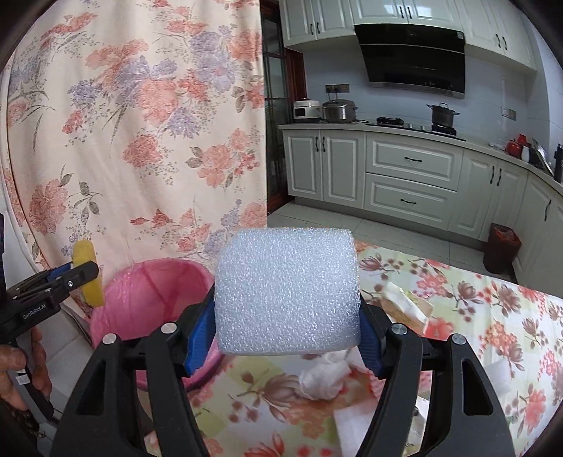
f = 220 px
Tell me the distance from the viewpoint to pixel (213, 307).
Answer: 9.2 cm
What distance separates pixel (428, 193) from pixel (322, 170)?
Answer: 90.1 cm
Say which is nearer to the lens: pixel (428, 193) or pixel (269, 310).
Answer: pixel (269, 310)
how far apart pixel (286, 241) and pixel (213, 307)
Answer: 4.6 cm
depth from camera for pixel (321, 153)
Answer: 171.0 cm
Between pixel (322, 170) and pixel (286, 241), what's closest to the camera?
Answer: pixel (286, 241)
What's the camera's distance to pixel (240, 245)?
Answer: 9.8 cm
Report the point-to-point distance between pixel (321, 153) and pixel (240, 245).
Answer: 177.7 cm
